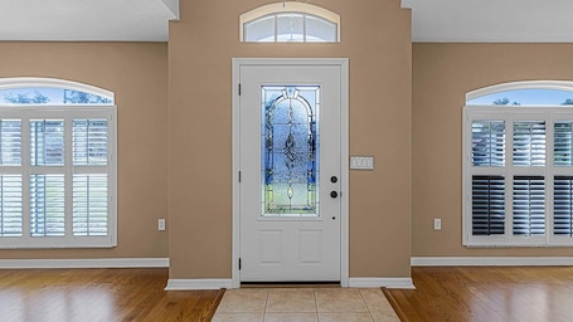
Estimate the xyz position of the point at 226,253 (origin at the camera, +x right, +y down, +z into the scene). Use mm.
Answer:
(-576, 884, 4118)

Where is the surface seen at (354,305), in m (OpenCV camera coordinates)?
(0.58, 1.22, 3.62)

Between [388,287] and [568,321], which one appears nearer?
[568,321]

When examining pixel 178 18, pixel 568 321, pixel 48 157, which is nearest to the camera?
pixel 568 321

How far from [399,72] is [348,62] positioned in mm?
503

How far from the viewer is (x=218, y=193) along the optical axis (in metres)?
4.11

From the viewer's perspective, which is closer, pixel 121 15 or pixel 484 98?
pixel 121 15

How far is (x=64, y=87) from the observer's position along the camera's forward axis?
5071 mm

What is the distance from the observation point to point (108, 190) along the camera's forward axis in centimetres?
492

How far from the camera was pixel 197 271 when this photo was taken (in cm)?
411

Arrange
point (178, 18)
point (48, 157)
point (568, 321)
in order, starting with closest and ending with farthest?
point (568, 321)
point (178, 18)
point (48, 157)

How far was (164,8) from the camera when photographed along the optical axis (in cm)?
384

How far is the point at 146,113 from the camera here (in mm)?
4961

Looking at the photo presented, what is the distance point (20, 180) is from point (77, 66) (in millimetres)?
1447

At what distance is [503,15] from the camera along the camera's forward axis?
421 cm

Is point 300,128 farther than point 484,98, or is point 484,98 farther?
point 484,98

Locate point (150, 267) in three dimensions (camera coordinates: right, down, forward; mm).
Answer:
(-1551, 1214, 4937)

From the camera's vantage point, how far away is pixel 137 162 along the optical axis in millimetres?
4949

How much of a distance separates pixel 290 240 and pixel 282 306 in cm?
70

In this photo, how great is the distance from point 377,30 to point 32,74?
3.89 meters

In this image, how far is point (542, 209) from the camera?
496cm

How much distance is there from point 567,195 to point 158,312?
4639 millimetres

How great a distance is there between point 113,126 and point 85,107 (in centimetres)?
39
